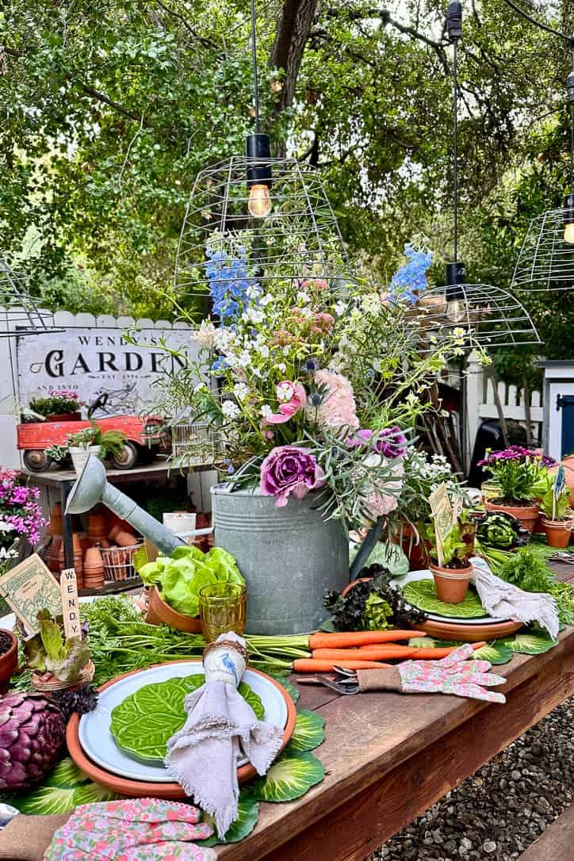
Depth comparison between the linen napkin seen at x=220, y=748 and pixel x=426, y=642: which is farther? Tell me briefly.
Pixel x=426, y=642, I'd say.
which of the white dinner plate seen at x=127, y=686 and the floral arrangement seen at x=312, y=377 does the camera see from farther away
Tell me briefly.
The floral arrangement, by depth.
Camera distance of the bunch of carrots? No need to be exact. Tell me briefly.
1.5 metres from the camera.
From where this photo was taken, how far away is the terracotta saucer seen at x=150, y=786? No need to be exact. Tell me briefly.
The terracotta saucer seen at x=150, y=786 sits about 1.2 metres away.
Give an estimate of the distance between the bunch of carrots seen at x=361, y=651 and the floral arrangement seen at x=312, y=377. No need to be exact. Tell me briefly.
It's about 0.5 metres.
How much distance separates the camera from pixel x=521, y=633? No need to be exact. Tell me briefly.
Roughly 1.6 metres.
